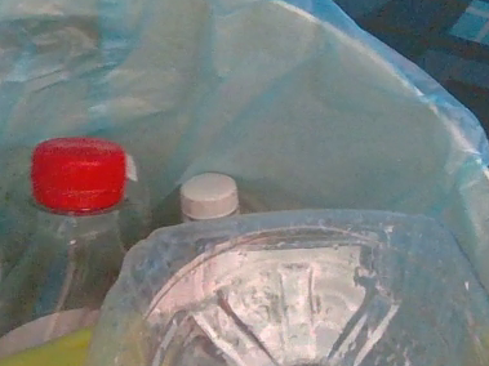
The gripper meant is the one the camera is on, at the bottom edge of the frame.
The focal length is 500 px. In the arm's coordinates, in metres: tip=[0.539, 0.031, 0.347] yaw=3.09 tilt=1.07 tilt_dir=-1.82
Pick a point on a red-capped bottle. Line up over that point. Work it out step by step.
Red-capped bottle: pixel (79, 179)
Going straight down, the gripper lands at: (311, 349)
Offset right in the image ≈ -0.057 m
Offset up in the image ≈ 0.060 m
Image right, in the arm's axes = (cos(yaw), sin(yaw)) = (cos(3.09), sin(3.09)) = (-0.999, 0.052)
Image up, in the arm's axes = (-sin(yaw), cos(yaw)) = (-0.052, -0.999)
Move = offset right × image right + offset up × image up = -0.057 × (-0.999, 0.052) + 0.060 × (-0.052, -0.999) = (0.054, -0.063) m
Goal = tip + move = (0.539, 0.031) + (0.054, -0.063) = (0.593, -0.032) m
Length of the move = √(0.054² + (-0.063)²) = 0.083 m
Lined up before the move (within 0.02 m)? 0.083 ≥ 0.02, so no
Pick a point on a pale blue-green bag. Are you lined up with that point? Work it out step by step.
Pale blue-green bag: pixel (383, 116)
Going straight down, the gripper lands at: (311, 349)
Offset right in the image ≈ 0.043 m
Offset up in the image ≈ 0.096 m
Image right, in the arm's axes = (cos(yaw), sin(yaw)) = (cos(3.09), sin(3.09)) = (-0.999, 0.052)
Image up, in the arm's axes = (-sin(yaw), cos(yaw)) = (-0.052, -0.999)
Move = offset right × image right + offset up × image up = 0.043 × (-0.999, 0.052) + 0.096 × (-0.052, -0.999) = (-0.048, -0.094) m
Goal = tip + move = (0.539, 0.031) + (-0.048, -0.094) = (0.491, -0.063) m
Length of the move = √((-0.048)² + (-0.094)²) = 0.106 m
Lined up (within 0.02 m)? 0.106 ≥ 0.02, so no
